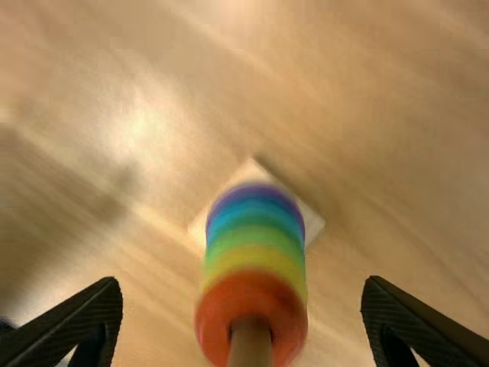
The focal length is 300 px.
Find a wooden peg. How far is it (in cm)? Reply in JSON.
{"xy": [250, 347], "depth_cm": 9.2}
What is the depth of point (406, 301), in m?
0.072
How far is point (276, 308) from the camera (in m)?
0.106
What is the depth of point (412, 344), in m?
0.067
